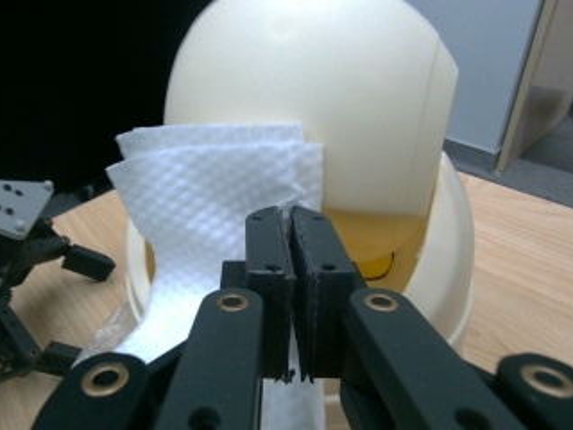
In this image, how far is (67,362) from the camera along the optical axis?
0.239 meters

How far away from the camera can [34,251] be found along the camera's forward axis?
11.07 inches

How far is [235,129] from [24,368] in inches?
8.87

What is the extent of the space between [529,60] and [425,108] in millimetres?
1417

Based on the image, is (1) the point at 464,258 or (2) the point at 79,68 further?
(2) the point at 79,68

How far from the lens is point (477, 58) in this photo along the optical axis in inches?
53.15

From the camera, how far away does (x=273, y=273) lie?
0.249 feet

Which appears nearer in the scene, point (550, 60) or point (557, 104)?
point (550, 60)

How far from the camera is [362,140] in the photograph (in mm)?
112

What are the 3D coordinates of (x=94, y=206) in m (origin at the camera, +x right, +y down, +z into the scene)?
(-0.225, -0.009, 0.436)

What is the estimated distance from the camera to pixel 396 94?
107mm

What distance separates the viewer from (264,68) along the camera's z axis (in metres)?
0.113

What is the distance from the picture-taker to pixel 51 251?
0.298m

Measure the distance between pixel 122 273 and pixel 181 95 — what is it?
26.6cm

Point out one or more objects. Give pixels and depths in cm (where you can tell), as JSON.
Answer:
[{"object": "raised lid", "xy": [312, 99], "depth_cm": 11.1}, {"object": "towel", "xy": [213, 206]}]

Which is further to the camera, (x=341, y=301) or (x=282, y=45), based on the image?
(x=282, y=45)

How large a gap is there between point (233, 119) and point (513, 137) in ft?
5.113

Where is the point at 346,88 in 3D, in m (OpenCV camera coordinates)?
(0.016, -0.035, 0.109)
